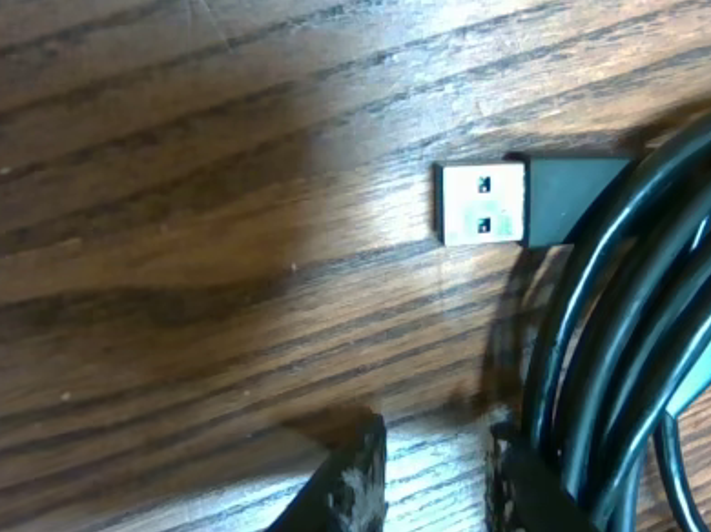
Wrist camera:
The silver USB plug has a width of 0.014 metres.
